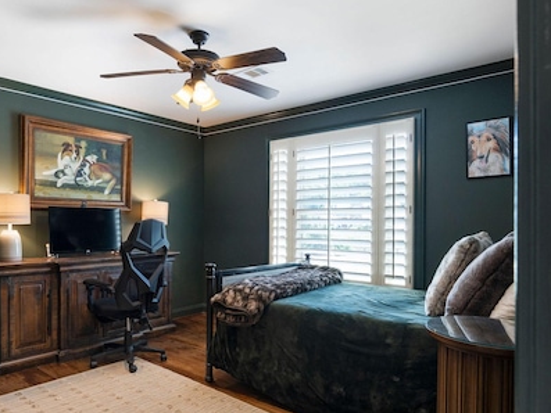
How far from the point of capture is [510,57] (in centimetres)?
337

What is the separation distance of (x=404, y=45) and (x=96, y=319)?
11.5 feet

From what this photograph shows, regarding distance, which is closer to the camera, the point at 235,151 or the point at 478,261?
the point at 478,261

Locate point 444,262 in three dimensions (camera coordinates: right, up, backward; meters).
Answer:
(1.05, -0.36, -2.60)

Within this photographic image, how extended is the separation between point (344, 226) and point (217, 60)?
2.24m

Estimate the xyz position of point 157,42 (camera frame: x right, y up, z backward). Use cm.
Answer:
(-69, 95, -220)

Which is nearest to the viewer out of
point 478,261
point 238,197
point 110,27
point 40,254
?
point 478,261

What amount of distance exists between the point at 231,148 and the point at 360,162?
1838 mm

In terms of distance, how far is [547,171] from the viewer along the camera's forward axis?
1.64 ft

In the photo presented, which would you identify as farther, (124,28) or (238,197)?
(238,197)

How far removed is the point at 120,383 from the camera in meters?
2.83

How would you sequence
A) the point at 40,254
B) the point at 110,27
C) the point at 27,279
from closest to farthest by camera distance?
1. the point at 110,27
2. the point at 27,279
3. the point at 40,254

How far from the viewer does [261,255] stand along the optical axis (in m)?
4.80

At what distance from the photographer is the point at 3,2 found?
218 cm

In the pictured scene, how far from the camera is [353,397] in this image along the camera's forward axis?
229cm

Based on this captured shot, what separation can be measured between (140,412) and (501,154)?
3409 mm

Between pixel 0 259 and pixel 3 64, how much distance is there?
5.49ft

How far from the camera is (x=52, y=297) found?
320 centimetres

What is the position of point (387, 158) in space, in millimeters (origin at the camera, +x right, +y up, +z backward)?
(1061, 455, -3947)

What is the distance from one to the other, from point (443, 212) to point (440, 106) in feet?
3.16

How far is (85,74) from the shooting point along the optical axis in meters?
3.34

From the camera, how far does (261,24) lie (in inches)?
104

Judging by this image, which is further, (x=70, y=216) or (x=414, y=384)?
(x=70, y=216)
